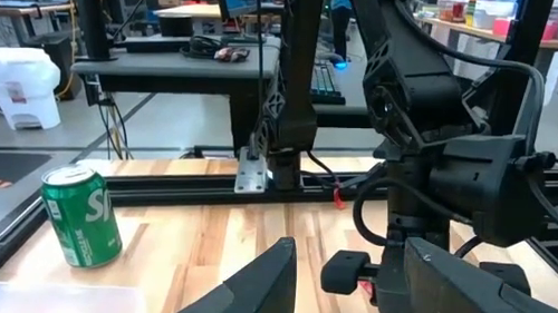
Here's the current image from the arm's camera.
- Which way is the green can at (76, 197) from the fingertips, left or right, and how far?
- Close to 285 mm to the left.
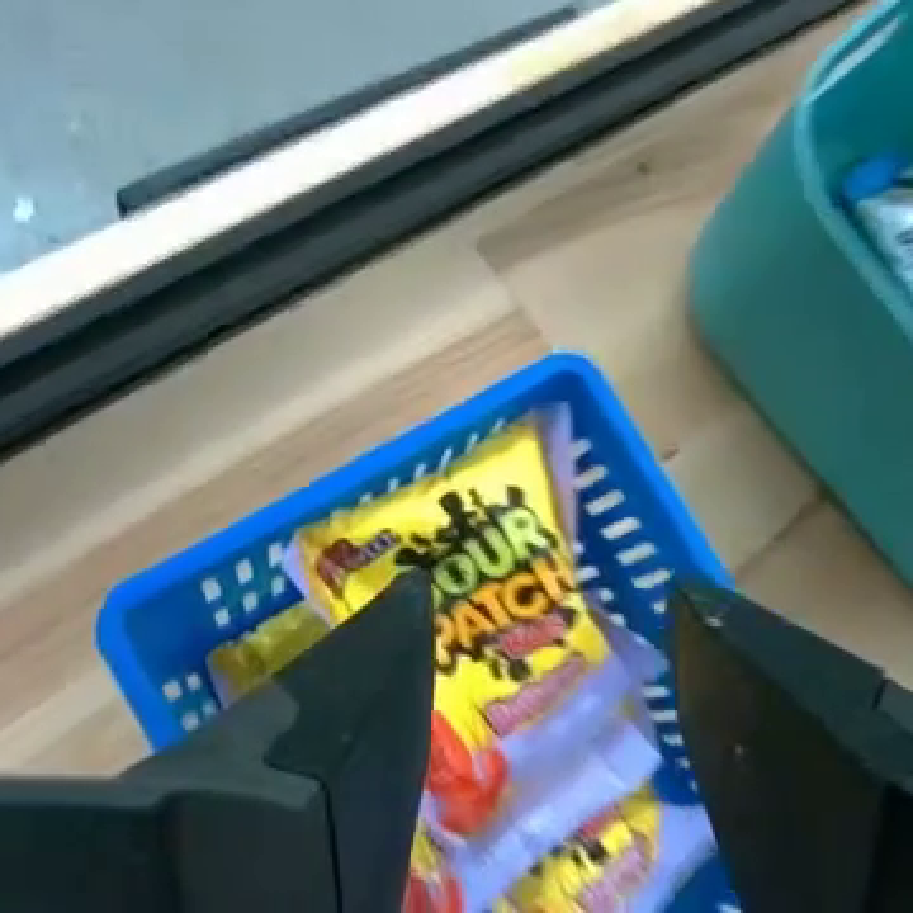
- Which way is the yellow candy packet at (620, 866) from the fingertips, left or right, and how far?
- Close to 22 mm to the right.
